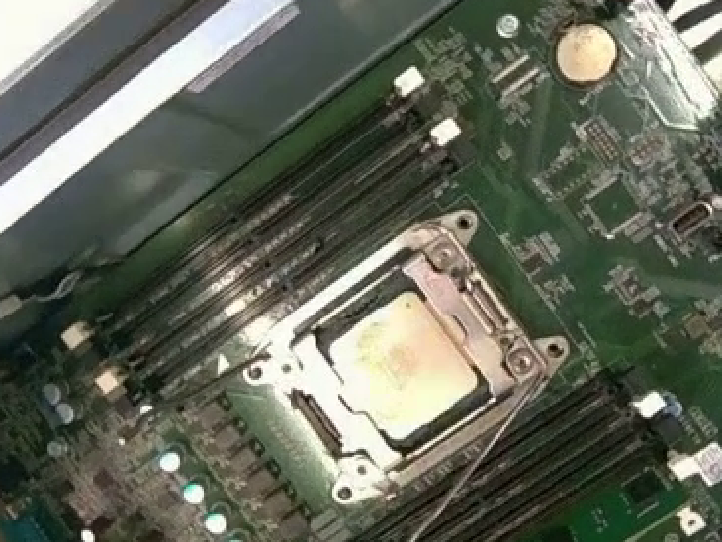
The z-distance from the camera to point (602,206) is 276 mm.
Comparing the cpu cover seen at (487,321) and point (20,121), the more distant object is the cpu cover seen at (487,321).
The camera sees point (90,107) at a depth of 136 mm.
In the depth comparison of point (370,99) and point (186,42), the closer one is point (186,42).
Measured point to point, point (602,206) and the cpu cover seen at (487,321) are 57 mm apart.
The camera is separated from point (56,285) by 268 mm.
Point (697,465) has a depth from the camera of 277 mm.
